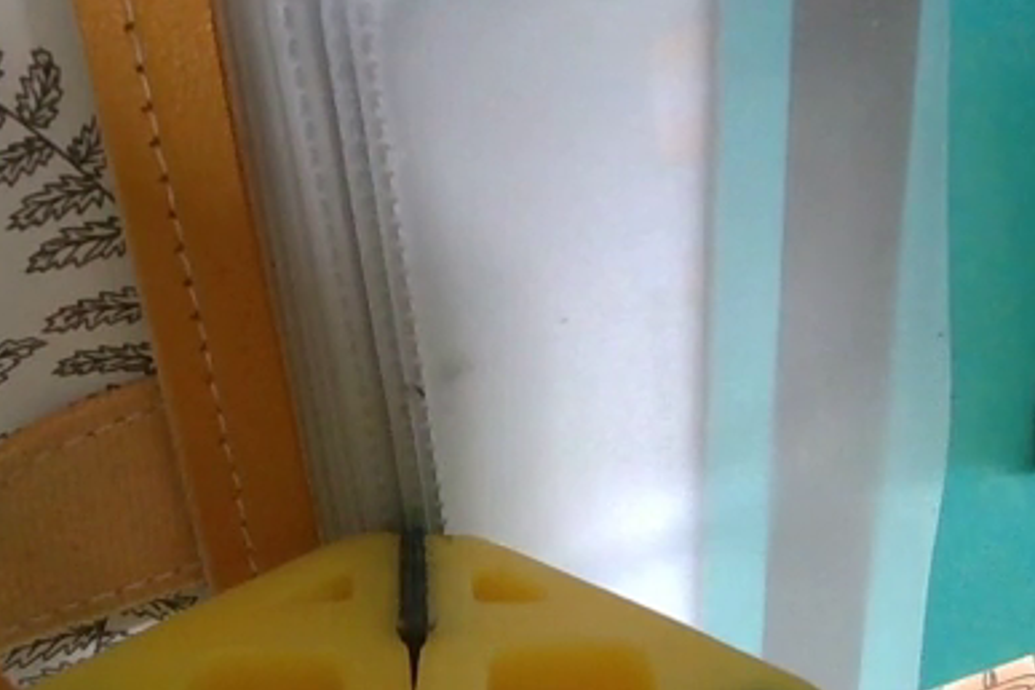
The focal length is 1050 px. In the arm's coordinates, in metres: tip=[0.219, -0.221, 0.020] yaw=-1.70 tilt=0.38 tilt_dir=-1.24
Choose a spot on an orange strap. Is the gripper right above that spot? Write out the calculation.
Orange strap: pixel (49, 554)
Going straight down, the gripper lands at: (377, 528)
Gap right in the image: about -0.031 m
Gap up in the image: about 0.005 m, after correcting for the viewing angle (in raw pixels, the point is below the landing spot)
Image right, in the arm's axes = (cos(yaw), sin(yaw)) = (cos(-1.70), sin(-1.70)) = (-0.129, -0.992)
Image up, in the arm's axes = (-sin(yaw), cos(yaw)) = (0.992, -0.129)
Move = gap right * image right + gap up * image up = -0.031 * (-0.129, -0.992) + 0.005 * (0.992, -0.129) = (0.009, 0.030) m
Goal = tip + move = (0.219, -0.221) + (0.009, 0.030) = (0.228, -0.191) m
Length of the move = sqrt(0.009^2 + 0.030^2) = 0.031 m
Lined up (within 0.02 m)? 0.031 >= 0.02, so no
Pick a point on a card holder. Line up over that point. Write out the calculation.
Card holder: pixel (156, 97)
Going straight down, the gripper lands at: (377, 528)
Gap right in the image: about -0.019 m
Gap up in the image: about 0.045 m
Image right, in the arm's axes = (cos(yaw), sin(yaw)) = (cos(-1.70), sin(-1.70)) = (-0.129, -0.992)
Image up, in the arm's axes = (-sin(yaw), cos(yaw)) = (0.992, -0.129)
Move = gap right * image right + gap up * image up = -0.019 * (-0.129, -0.992) + 0.045 * (0.992, -0.129) = (0.047, 0.013) m
Goal = tip + move = (0.219, -0.221) + (0.047, 0.013) = (0.266, -0.208) m
Length of the move = sqrt(0.047^2 + 0.013^2) = 0.049 m
Lined up before moving (within 0.02 m)? 0.049 >= 0.02, so no
